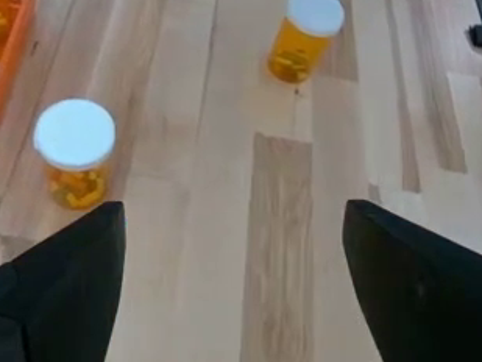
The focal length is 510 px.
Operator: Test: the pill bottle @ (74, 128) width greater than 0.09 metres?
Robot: No.
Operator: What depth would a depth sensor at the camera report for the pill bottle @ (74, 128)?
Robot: 0.288 metres.
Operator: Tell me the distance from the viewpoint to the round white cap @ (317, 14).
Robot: 0.377 metres.
